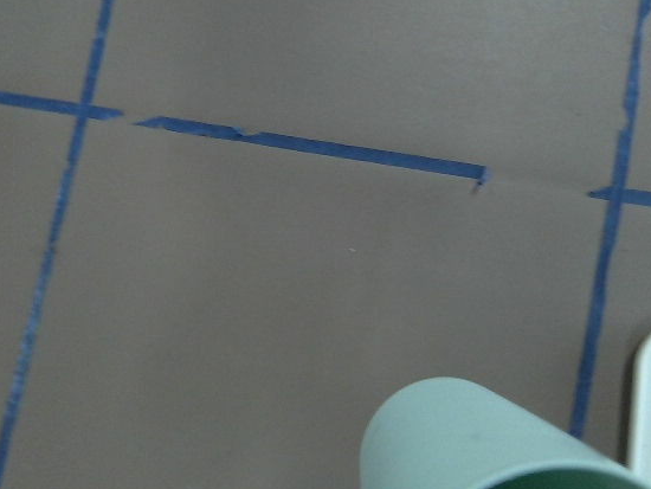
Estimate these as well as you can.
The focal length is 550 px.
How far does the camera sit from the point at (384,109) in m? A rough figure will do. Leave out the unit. 0.40
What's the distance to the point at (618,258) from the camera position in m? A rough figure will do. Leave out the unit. 0.38
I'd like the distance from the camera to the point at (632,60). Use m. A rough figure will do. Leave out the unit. 0.39
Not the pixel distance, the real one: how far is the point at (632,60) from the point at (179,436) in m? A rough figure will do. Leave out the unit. 0.42
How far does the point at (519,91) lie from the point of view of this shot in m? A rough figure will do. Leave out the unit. 0.40
